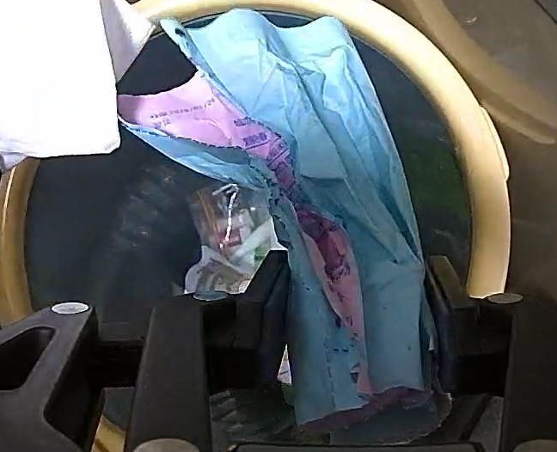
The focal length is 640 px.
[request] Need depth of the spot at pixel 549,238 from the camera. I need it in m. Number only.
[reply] 0.370
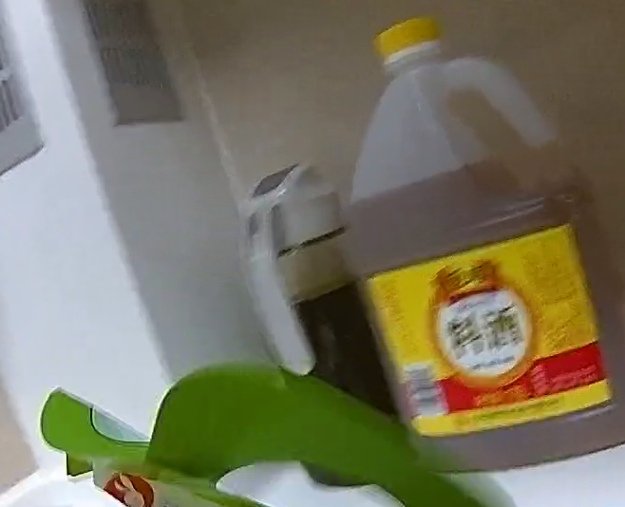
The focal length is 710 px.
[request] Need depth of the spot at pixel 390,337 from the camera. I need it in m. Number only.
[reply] 0.390
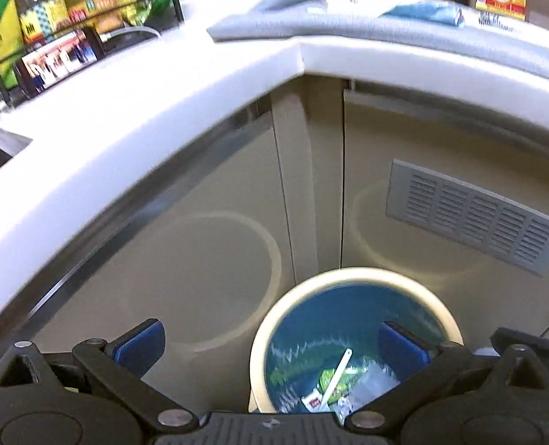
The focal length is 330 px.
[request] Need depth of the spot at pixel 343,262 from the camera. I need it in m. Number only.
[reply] 0.532
